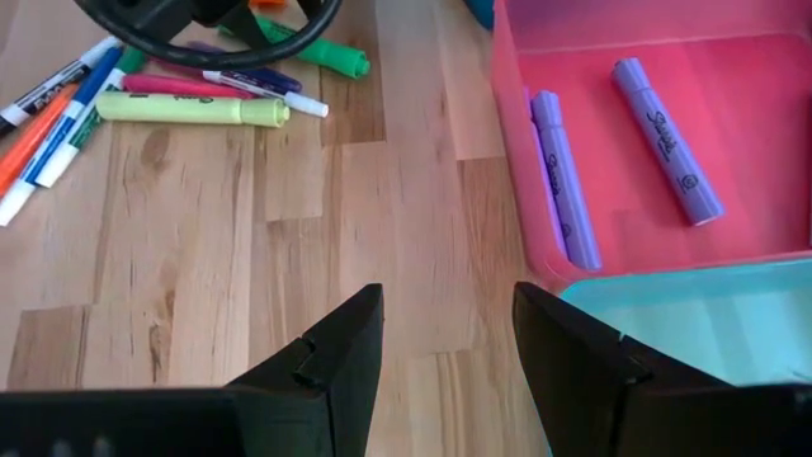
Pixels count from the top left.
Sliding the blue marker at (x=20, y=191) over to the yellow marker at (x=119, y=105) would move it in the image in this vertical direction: up.
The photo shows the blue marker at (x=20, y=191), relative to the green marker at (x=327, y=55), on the left.
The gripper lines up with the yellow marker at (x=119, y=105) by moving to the left.
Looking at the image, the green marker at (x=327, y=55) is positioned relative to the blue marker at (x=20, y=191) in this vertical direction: up.
